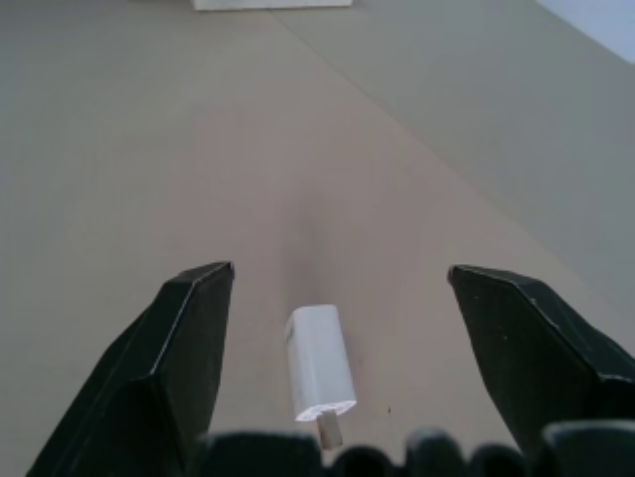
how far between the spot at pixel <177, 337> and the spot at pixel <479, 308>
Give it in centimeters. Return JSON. {"value_cm": 6.4}
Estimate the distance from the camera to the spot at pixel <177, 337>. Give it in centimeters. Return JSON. {"value_cm": 6.4}
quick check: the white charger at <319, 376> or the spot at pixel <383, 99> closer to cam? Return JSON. {"value": "white charger at <319, 376>"}
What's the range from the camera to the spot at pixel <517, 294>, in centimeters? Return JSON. {"value_cm": 7.3}
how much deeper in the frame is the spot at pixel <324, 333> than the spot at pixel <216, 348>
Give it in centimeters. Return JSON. {"value_cm": 10.2}
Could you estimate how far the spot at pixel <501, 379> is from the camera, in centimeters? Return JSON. {"value_cm": 7.8}
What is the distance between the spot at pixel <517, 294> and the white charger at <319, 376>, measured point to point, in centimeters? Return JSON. {"value_cm": 12.0}
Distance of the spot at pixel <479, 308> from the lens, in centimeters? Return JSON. {"value_cm": 8.8}
